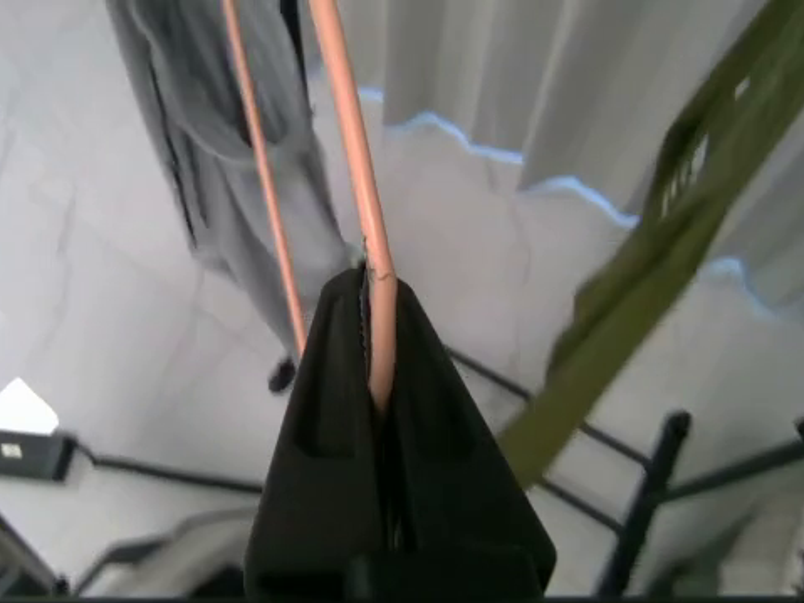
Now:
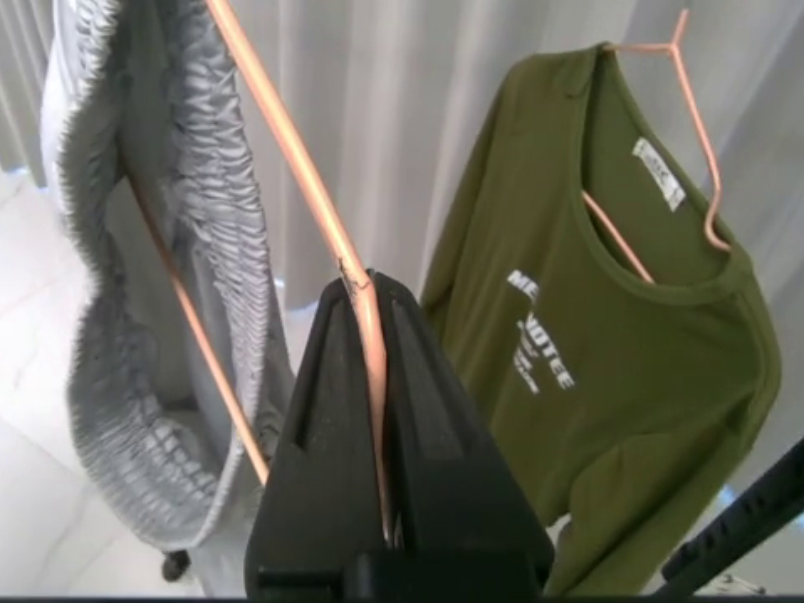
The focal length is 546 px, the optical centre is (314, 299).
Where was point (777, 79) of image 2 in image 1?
out of view
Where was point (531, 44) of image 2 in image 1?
out of view
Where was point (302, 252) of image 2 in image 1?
[404, 58]
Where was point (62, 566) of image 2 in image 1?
[181, 376]
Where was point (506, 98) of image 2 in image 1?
out of view
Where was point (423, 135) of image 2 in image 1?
out of view
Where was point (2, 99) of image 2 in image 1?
out of view
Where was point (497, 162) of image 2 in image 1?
out of view
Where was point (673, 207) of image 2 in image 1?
out of view
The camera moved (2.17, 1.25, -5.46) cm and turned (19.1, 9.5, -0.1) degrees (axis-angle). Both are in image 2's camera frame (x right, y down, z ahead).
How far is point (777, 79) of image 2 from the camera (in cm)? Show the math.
In image 1: out of view, so can't triangulate
Estimated depth ~ 79.0 cm
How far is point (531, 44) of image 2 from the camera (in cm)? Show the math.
In image 1: out of view, so can't triangulate
Estimated depth ~ 95.6 cm
